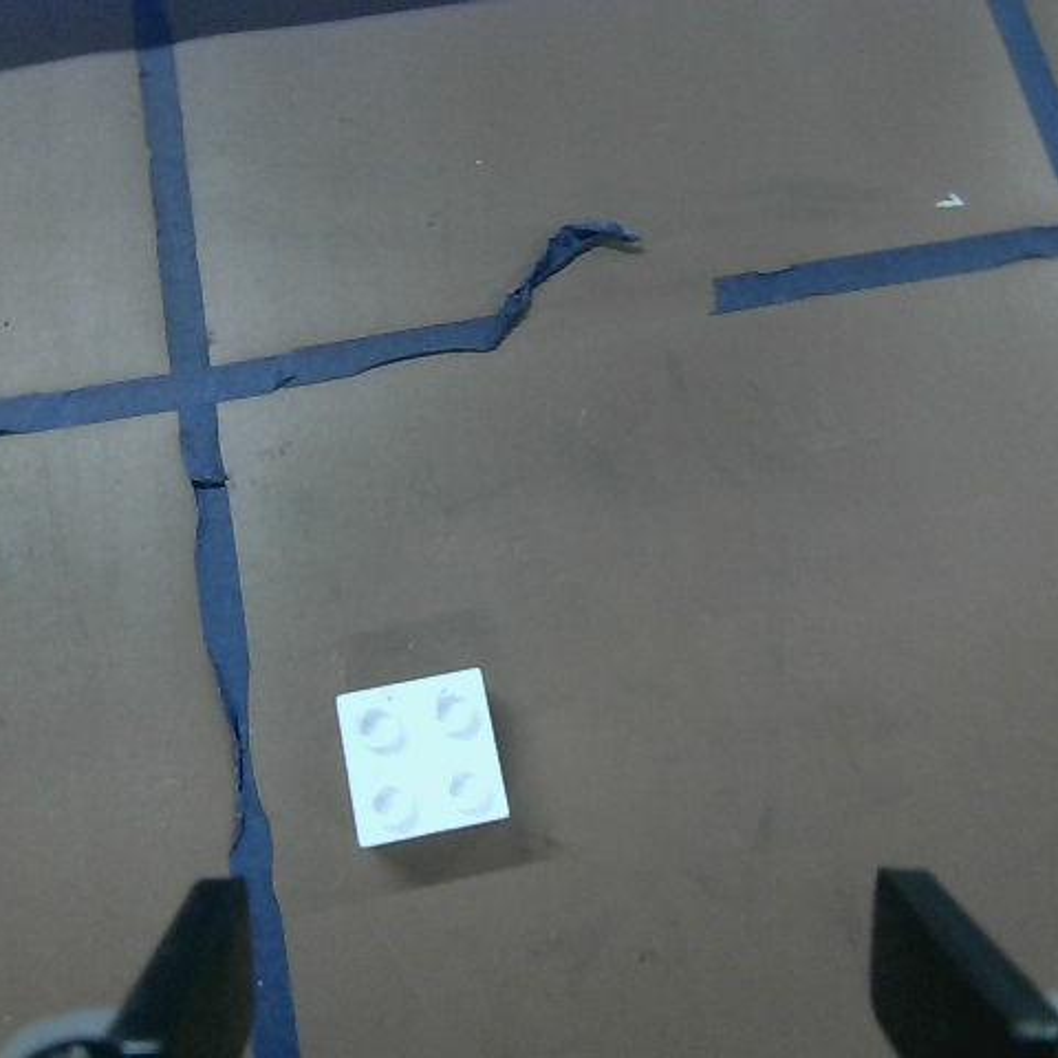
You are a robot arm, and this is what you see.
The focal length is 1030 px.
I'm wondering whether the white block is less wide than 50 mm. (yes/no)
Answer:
Yes.
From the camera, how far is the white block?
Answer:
215 mm.
